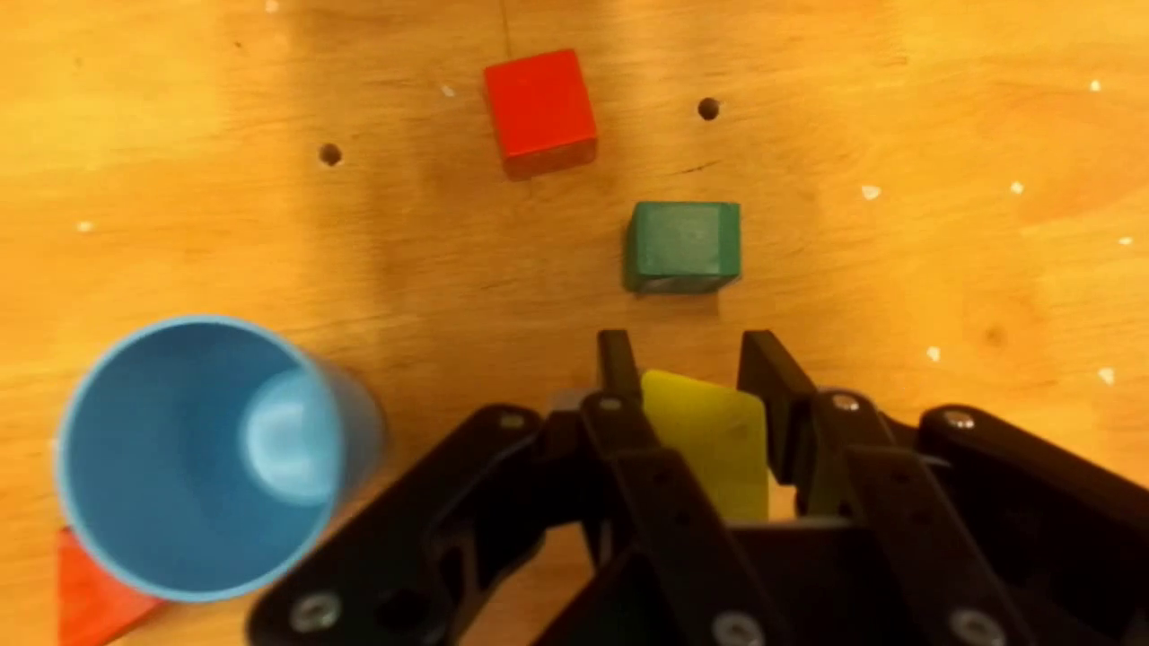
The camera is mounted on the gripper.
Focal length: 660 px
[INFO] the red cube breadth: 0.038 metres
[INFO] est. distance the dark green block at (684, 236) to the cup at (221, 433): 0.187 metres
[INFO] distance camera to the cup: 0.247 metres
